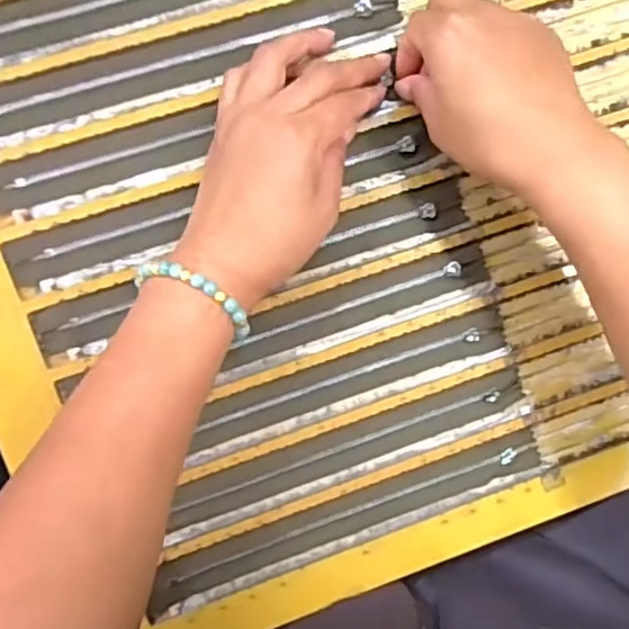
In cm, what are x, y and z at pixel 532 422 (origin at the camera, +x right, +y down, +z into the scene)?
(14.1, 6.9, 40.9)

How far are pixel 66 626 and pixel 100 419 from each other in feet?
0.262

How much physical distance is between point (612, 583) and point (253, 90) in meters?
0.362

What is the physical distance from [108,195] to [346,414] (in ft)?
0.616

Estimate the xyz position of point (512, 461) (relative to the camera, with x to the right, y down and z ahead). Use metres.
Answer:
(0.129, 0.095, 0.414)

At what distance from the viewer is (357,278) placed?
40.4 cm

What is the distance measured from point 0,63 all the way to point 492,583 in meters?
0.421

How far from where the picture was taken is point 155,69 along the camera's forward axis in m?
0.402

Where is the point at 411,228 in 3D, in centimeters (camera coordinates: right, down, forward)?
(6.2, -5.2, 40.7)

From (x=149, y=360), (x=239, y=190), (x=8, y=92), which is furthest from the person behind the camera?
(x=8, y=92)

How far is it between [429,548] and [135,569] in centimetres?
19.5

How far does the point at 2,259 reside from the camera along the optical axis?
40.0 centimetres

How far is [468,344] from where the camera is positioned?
407 mm

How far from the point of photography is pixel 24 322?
0.403 m

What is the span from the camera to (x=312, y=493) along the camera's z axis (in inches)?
16.23

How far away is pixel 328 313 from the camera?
408 mm

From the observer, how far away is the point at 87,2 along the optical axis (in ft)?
1.325

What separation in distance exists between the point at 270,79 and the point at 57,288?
0.169 metres

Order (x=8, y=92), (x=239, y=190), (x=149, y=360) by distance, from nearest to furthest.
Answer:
(x=149, y=360) < (x=239, y=190) < (x=8, y=92)

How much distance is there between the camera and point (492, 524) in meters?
0.410

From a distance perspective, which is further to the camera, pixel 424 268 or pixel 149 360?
pixel 424 268

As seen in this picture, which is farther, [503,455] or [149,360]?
[503,455]
